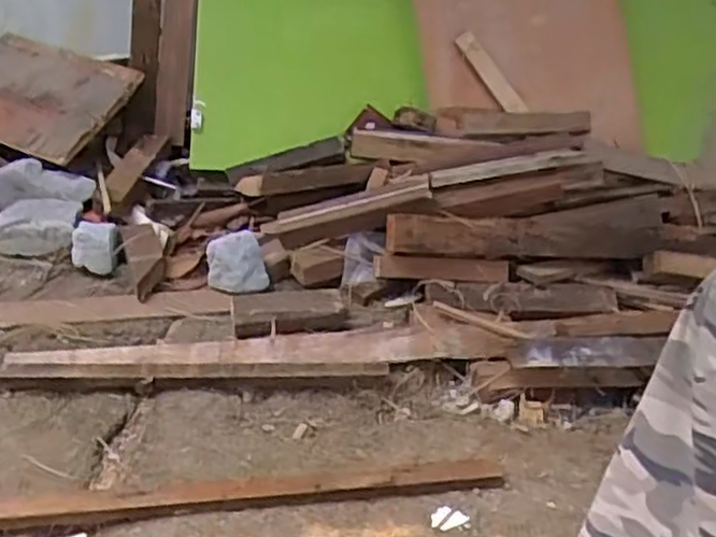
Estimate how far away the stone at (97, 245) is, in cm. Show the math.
Edge pixels: (96, 222), (96, 275)
True span ≈ 8.8 cm
Span in pixels = 275 - 222 = 53 px
Focal length ≈ 750 px
Distance = focal length * true span / span in pixels = 750 * 8.8 / 53 = 124.5 cm
